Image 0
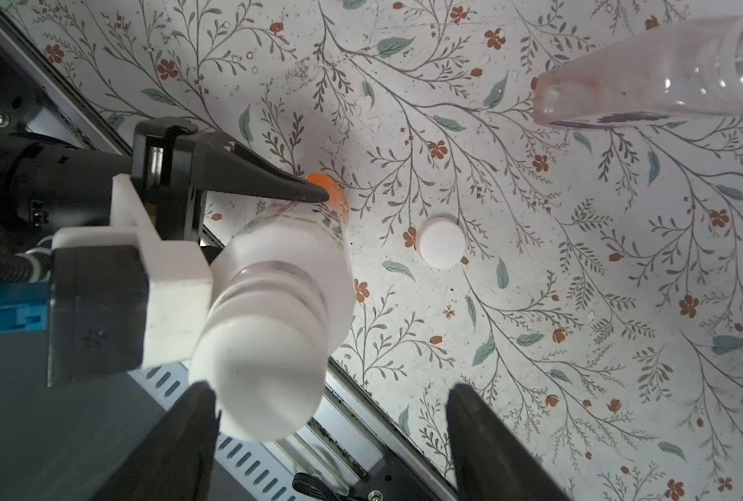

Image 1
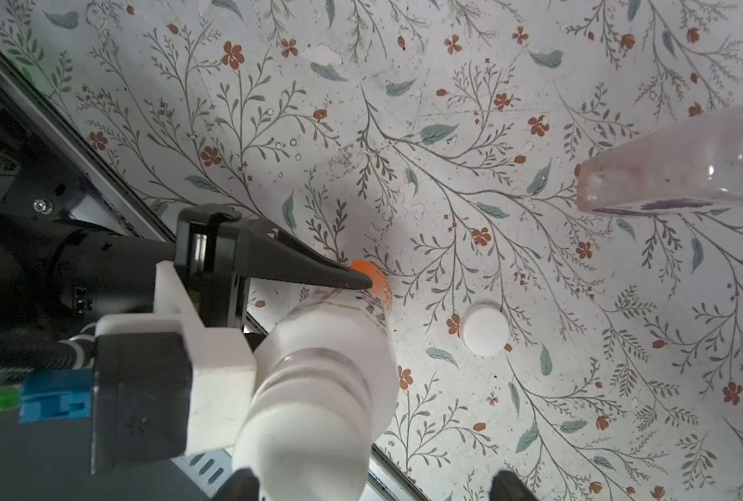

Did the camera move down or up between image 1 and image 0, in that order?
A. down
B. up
A
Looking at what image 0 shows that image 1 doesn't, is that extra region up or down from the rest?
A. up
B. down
B
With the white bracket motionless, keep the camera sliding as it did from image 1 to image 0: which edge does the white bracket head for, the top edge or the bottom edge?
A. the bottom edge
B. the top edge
B
